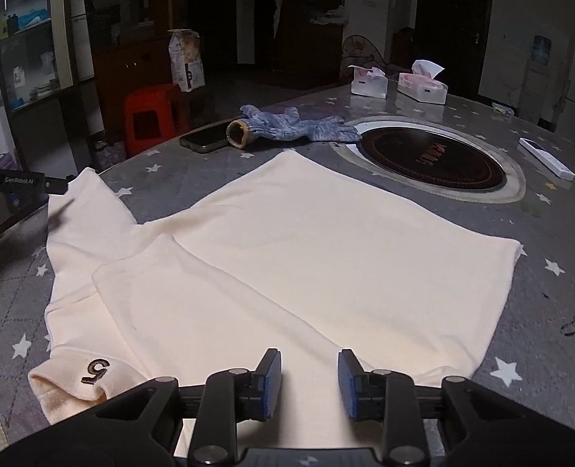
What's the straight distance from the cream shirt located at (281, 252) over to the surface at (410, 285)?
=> roughly 4.0 in
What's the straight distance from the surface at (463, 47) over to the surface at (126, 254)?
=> roughly 197.7 in
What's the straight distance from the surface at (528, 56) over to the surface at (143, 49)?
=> roughly 176.4 in
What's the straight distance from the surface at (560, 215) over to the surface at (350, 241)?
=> roughly 12.7 in
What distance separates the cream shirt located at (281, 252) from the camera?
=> Maybe 10.3 in.
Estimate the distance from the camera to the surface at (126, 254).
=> Its depth is about 10.1 in.
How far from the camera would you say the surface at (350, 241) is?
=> Roughly 10.7 in.
